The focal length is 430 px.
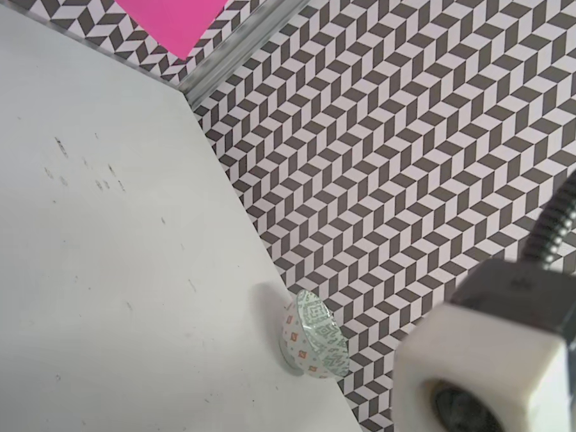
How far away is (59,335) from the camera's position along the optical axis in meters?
0.30

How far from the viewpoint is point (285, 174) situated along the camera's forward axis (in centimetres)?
71.6

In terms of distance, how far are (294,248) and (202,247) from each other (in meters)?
0.22

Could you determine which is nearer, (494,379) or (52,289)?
(494,379)

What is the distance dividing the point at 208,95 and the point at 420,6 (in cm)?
35.3

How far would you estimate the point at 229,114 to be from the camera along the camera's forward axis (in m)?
0.75

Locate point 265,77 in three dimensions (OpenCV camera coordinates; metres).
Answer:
(-0.032, -0.206, 0.729)

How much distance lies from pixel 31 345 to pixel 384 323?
0.50 meters

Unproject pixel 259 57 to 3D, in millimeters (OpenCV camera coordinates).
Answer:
(-43, -237, 734)

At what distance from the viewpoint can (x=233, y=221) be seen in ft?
2.06

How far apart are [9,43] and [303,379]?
0.47 m

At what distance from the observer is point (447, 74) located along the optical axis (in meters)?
0.63

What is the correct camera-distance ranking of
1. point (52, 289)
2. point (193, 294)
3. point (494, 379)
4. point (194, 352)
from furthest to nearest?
point (193, 294), point (194, 352), point (52, 289), point (494, 379)

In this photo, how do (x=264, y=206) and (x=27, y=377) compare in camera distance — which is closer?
(x=27, y=377)

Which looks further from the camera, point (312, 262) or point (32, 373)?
point (312, 262)

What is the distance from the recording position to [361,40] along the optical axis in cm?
67.4

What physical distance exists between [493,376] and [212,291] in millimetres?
428

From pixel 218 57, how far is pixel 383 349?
0.51 metres

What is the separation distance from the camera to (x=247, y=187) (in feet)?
2.42

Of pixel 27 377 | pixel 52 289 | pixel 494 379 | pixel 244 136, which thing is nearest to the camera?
pixel 494 379

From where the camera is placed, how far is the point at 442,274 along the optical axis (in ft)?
2.06

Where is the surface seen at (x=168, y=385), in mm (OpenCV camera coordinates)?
(-100, 136, 352)

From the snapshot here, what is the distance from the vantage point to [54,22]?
1.713ft
